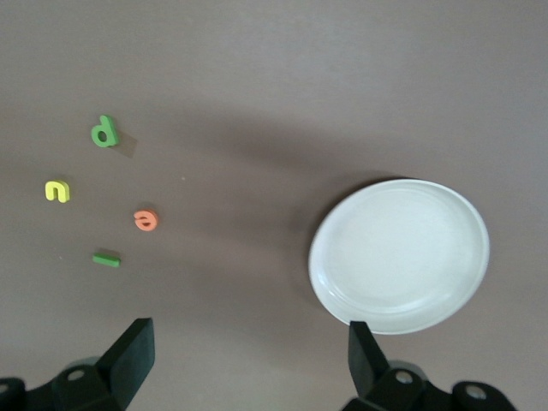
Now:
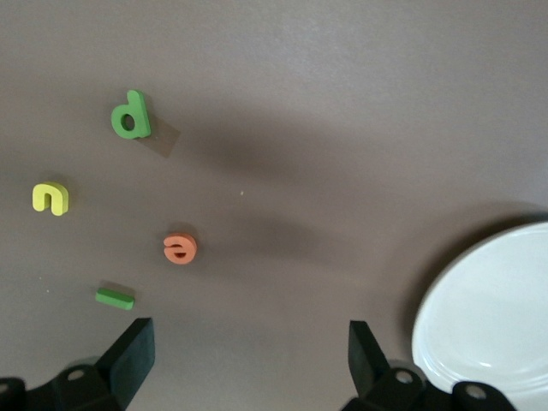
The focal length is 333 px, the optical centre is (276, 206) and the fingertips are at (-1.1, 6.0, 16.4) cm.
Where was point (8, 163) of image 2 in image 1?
[28, 169]
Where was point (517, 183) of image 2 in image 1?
[369, 158]
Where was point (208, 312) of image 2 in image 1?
[171, 264]
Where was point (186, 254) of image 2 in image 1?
[150, 223]
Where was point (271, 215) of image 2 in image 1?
[206, 192]
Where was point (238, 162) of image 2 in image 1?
[179, 157]
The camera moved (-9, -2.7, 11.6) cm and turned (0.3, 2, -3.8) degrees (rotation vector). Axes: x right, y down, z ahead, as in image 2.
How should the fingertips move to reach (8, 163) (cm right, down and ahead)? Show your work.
In image 1: (28, 169)
Lens distortion: small, but the point shifts too little to triangulate reliably
Estimated depth ≈ 25.3 cm
Right of the camera ≈ -20.6 cm
Down from the camera ≈ -3.3 cm
Offset = (right, down, depth) − fingertips = (-20.6, -3.3, 25.3) − (-1.1, 6.0, 16.4) = (-19.5, -9.3, 8.9) cm
Between the fingers? no
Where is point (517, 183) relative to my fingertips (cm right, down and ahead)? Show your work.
In image 1: (369, 158)
Lens distortion: small
With the camera's turn undone = (369, 158) rotated by (-0.3, -2, 3.8) degrees = (359, 166)
Parallax in x = 359 − 517 = -158 px
Pixels from centre = 359 − 276 = 83 px
Depth = (focal length × move right − pixels from centre × move ahead) ÷ parallax = (333 × (-9) − 83 × 11.6) ÷ (-158) = (-2997 − 962.8) ÷ (-158) = -3959.8 ÷ (-158) = 25.1 cm
Right of the camera ≈ 18.5 cm
Down from the camera ≈ -1.8 cm
Offset = (right, down, depth) − fingertips = (18.5, -1.8, 25.1) − (-1.1, 6.0, 16.4) = (19.6, -7.8, 8.7) cm
Between the fingers? no
